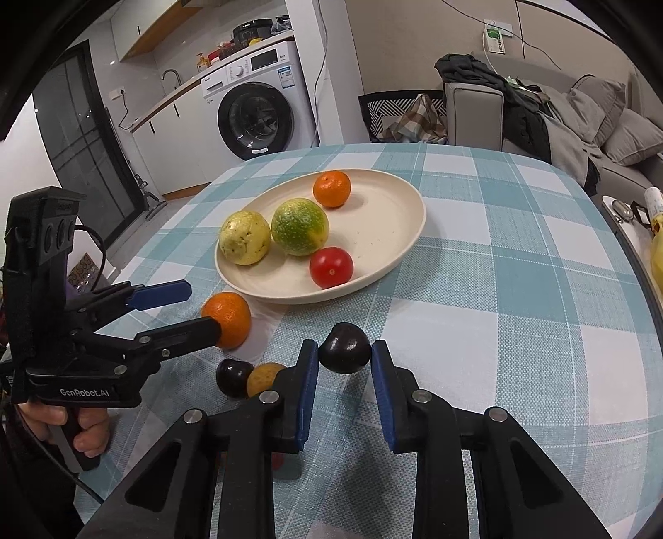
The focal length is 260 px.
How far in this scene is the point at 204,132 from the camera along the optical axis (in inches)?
48.82

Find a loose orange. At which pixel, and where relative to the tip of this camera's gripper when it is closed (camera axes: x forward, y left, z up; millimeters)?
(229, 318), offset (23, 75, 16)

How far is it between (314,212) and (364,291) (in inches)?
2.83

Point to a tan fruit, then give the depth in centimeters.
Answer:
[265,378], 12.5 centimeters

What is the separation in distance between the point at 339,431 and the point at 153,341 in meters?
0.11

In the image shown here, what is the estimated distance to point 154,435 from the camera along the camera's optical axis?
12.8 centimetres

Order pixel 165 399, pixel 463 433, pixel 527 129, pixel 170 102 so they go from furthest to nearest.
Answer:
pixel 170 102
pixel 527 129
pixel 165 399
pixel 463 433

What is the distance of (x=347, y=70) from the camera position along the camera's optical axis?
0.99 meters

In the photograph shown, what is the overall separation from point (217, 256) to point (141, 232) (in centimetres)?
218.7

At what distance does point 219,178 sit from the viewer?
46.8cm

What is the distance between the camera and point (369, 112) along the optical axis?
51.23 inches

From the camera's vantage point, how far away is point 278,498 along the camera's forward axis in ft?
0.33

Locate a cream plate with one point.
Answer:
[398,245]

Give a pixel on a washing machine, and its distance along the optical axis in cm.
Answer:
(257, 120), 120.9 cm

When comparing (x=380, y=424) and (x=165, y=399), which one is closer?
(x=380, y=424)

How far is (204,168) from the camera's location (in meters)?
1.49

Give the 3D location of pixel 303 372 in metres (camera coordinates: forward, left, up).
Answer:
(0.094, 0.016, -0.033)

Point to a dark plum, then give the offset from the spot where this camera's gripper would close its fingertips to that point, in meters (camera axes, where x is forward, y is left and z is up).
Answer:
(345,347), offset (-0.012, 0.000, 0.008)

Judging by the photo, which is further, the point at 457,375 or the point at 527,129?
the point at 527,129

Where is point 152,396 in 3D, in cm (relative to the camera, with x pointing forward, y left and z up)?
(15.2, 15.9, -9.1)

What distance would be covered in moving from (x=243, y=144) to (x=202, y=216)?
109.0 centimetres

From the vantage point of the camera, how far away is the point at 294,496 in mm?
100
